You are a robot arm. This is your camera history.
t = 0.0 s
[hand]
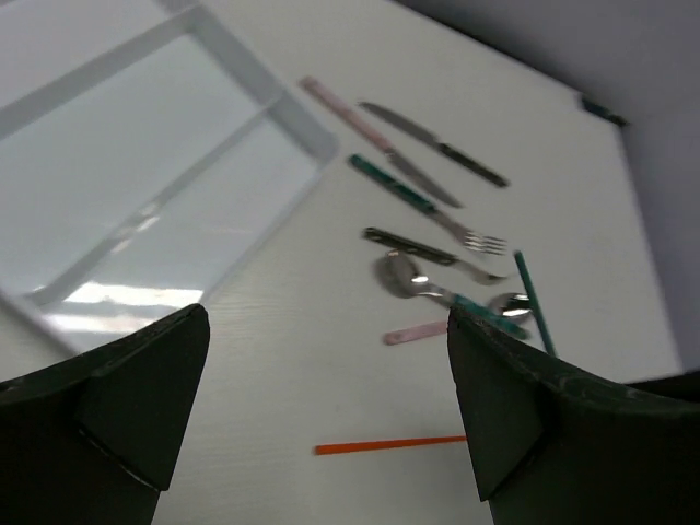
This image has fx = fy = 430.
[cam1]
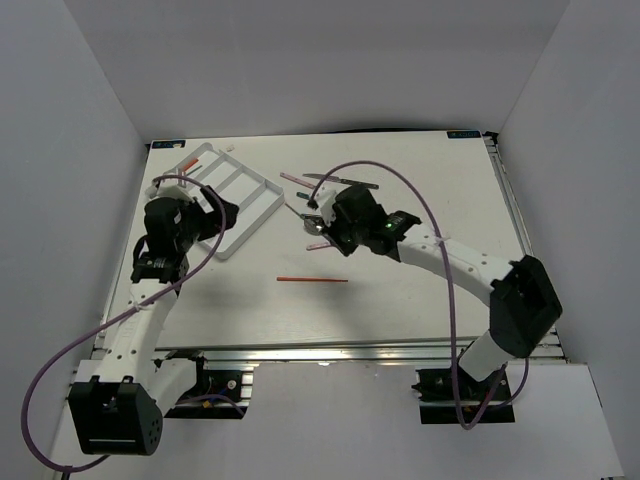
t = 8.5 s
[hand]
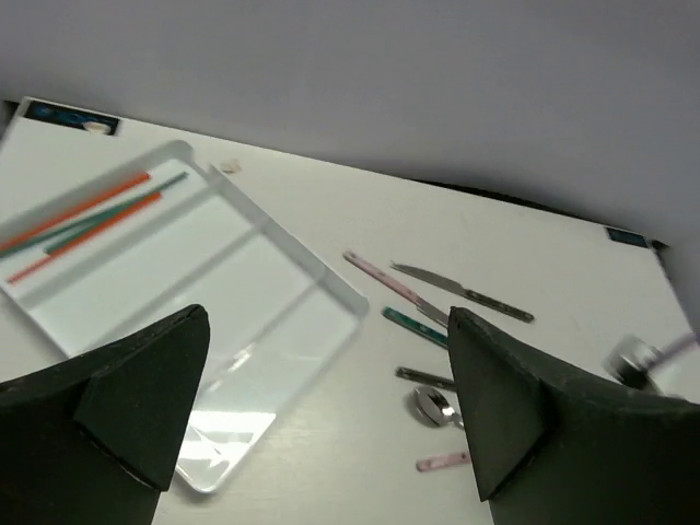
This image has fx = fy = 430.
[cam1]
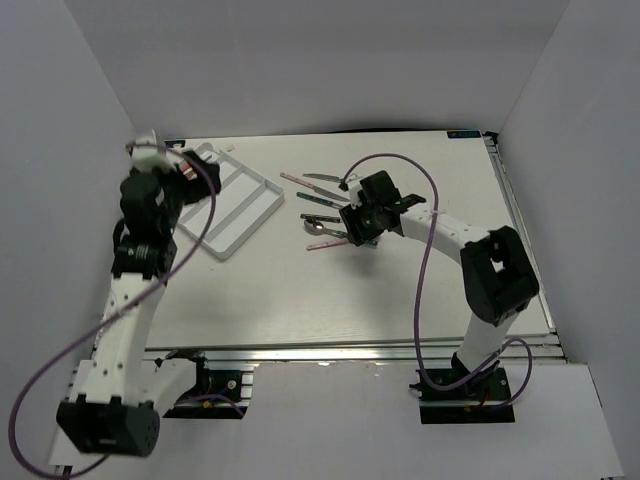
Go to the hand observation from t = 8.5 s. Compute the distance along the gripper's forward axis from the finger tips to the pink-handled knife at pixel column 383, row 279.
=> About 27.7 cm
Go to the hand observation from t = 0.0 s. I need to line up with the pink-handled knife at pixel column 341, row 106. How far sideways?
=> 0.2 cm right
